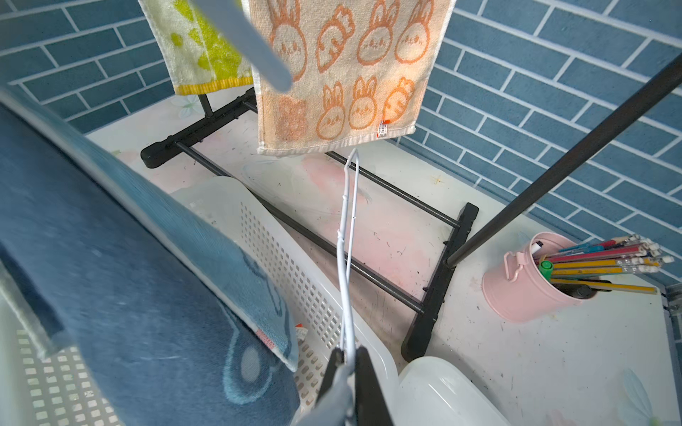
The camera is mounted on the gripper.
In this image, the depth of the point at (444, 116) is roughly 53.4 centimeters.
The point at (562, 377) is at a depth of 35.3 centimeters.
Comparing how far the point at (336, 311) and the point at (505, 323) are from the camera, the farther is the point at (505, 323).
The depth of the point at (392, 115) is 35.5 centimeters.
